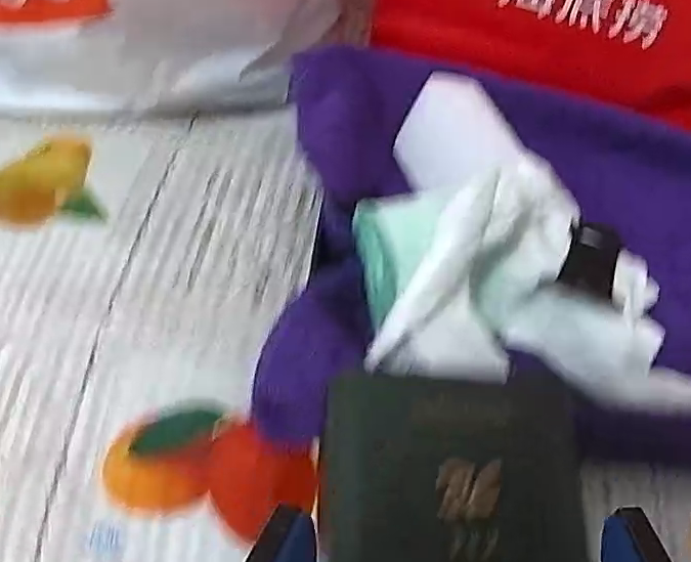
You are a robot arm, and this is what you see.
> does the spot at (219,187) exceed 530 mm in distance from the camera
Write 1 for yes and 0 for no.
0
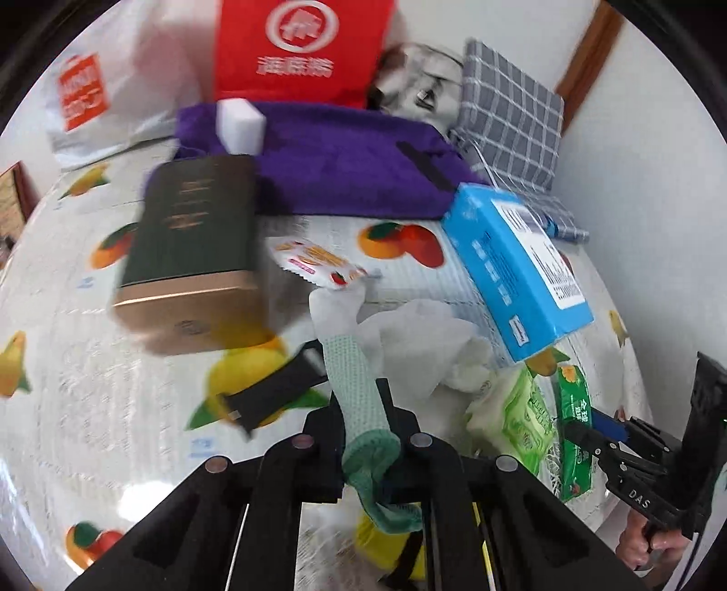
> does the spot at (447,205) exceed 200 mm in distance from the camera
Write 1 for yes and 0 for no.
1
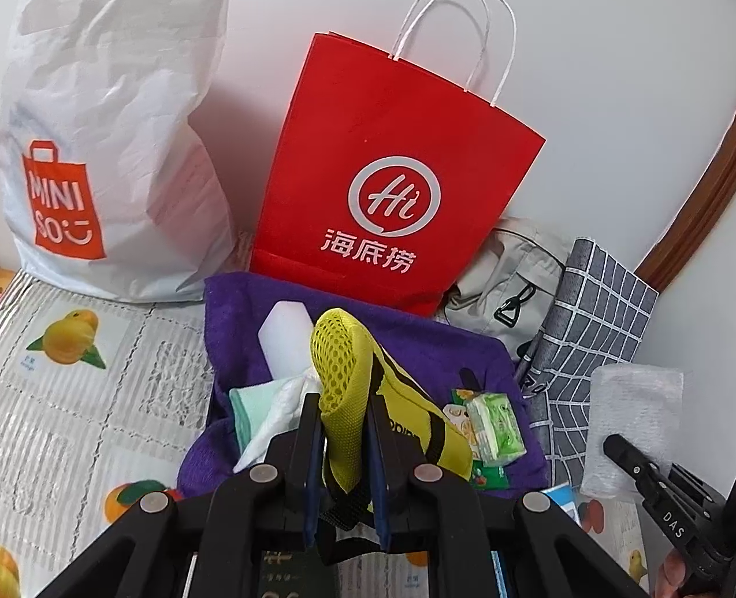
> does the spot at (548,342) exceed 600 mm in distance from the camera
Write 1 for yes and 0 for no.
0
